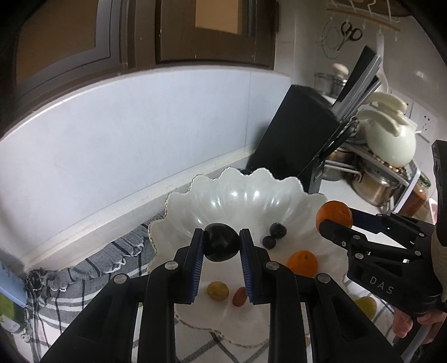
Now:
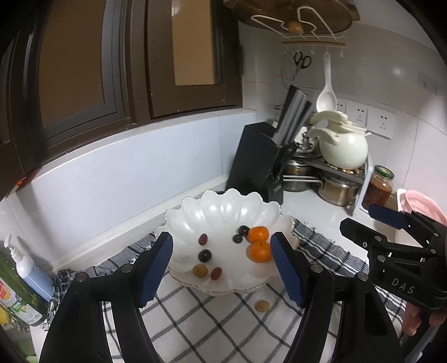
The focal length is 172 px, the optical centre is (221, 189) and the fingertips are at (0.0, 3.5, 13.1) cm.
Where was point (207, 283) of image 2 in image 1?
[226, 314]
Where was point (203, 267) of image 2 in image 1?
[222, 288]
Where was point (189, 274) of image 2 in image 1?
[201, 296]
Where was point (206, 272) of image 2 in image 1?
[227, 295]
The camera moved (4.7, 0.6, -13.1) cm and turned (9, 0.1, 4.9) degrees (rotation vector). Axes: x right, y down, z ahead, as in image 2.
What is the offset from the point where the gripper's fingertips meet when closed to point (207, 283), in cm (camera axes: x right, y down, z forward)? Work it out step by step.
In image 1: (226, 314)
Lens distortion: too large to triangulate
Depth ~ 28.1 cm
Right of the camera ~ -2.6 cm
Down from the camera ~ 17.2 cm
Offset = (right, down, depth) - fingertips = (-2.6, 17.2, 28.1) - (0.0, 3.5, 13.1) = (-2.6, 13.7, 15.0) cm
Is that point where the fingertips would close? no
